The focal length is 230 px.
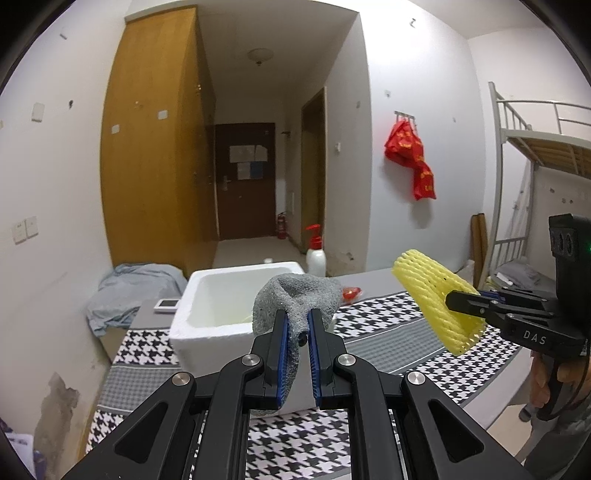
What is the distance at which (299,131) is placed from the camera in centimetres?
280.6

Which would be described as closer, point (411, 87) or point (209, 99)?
point (411, 87)

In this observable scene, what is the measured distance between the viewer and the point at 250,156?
3569mm

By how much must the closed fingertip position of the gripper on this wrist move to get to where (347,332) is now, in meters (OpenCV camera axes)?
(0.105, 0.122, 0.320)

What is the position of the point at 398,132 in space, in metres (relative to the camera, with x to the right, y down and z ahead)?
(0.694, -0.857, 1.290)

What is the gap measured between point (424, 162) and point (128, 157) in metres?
2.061

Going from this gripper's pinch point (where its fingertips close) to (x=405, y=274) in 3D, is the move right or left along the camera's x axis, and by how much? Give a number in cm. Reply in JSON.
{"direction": "right", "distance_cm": 10.6}

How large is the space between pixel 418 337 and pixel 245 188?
3.767 meters

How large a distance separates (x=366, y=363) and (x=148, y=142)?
157.0 cm

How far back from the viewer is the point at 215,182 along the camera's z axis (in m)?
3.568

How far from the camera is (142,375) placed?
0.297m

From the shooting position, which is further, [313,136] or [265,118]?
[265,118]

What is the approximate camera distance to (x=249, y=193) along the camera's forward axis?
3.781 meters

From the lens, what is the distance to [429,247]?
1.758 m

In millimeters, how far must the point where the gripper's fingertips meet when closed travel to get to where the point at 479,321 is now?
168

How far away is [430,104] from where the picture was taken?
1337mm

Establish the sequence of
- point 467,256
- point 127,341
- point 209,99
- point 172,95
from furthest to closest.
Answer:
point 209,99 → point 467,256 → point 172,95 → point 127,341

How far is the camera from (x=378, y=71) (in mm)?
1164

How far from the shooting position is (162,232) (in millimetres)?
1285

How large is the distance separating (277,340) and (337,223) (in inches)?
79.02

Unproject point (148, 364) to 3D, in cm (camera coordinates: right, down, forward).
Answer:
(-28.0, 20.3, 32.6)

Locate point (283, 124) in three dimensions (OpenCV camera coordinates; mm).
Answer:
(-236, -2328, 3504)

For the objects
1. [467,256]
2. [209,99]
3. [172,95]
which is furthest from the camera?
[209,99]

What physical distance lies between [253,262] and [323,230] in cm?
105.3

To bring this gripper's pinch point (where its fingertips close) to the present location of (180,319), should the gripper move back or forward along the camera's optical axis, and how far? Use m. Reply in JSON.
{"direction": "forward", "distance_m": 0.089}

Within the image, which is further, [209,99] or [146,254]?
[209,99]

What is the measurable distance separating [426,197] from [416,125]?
1.920ft
